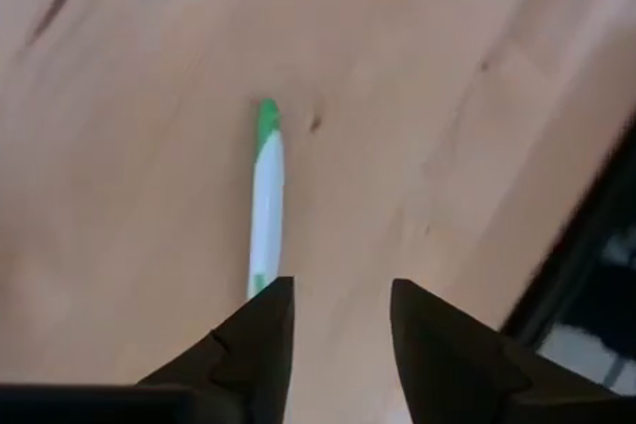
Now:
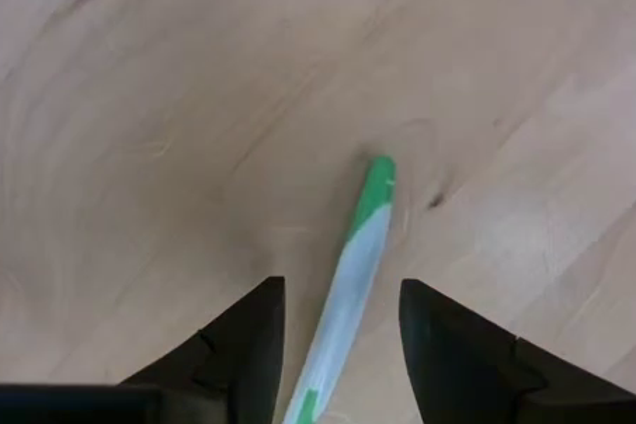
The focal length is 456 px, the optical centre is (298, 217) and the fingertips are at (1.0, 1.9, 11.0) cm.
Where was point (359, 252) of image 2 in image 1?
[267, 167]
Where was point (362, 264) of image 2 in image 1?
[272, 174]
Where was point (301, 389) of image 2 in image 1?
[252, 274]
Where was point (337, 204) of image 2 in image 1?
[243, 138]
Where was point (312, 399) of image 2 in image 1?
[261, 278]
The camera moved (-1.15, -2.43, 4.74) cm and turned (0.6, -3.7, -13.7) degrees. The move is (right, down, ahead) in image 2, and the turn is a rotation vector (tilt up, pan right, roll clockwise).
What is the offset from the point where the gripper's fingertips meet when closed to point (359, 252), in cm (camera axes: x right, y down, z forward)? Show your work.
Match in image 1: (267, 167)
Lens distortion: small
With the camera's turn undone = (267, 167) rotated by (-0.6, 3.7, 13.7) degrees = (308, 169)
Parallax in y = 169 - 252 = -83 px
Pixels from centre = 169 - 217 = -48 px
Depth = (focal length * move down - pixels from centre * move ahead) / parallax = (456 * (-2.43) - (-48) * 4.74) / (-83) = (-1108.08 - (-227.52)) / (-83) = -880.56 / (-83) = 10.6 cm
Right of the camera = (x - centre x) * depth / focal length = (359 - 298) * 10.6 / 456 = 1.4 cm
Down from the camera = (y - centre y) * depth / focal length = (252 - 217) * 10.6 / 456 = 0.8 cm
From the fingertips = (right, down, depth) - fingertips = (1.4, 0.8, 10.6) - (1.0, 1.9, 11.0) = (0.4, -1.1, -0.4) cm
Would the fingertips close on that exact spot? maybe
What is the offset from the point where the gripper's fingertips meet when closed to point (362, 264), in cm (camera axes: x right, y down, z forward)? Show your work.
Match in image 1: (272, 174)
Lens distortion: small
With the camera's turn undone = (272, 174) rotated by (-0.6, 3.7, 13.7) degrees = (312, 177)
Parallax in y = 177 - 264 = -87 px
Pixels from centre = 177 - 217 = -40 px
Depth = (focal length * move down - pixels from centre * move ahead) / parallax = (456 * (-2.43) - (-40) * 4.74) / (-87) = (-1108.08 - (-189.6)) / (-87) = -918.48 / (-87) = 10.6 cm
Right of the camera = (x - centre x) * depth / focal length = (362 - 298) * 10.6 / 456 = 1.5 cm
Down from the camera = (y - centre y) * depth / focal length = (264 - 217) * 10.6 / 456 = 1.1 cm
From the fingertips = (right, down, depth) - fingertips = (1.5, 1.1, 10.6) - (1.0, 1.9, 11.0) = (0.5, -0.8, -0.4) cm
Would the fingertips close on that exact spot? yes
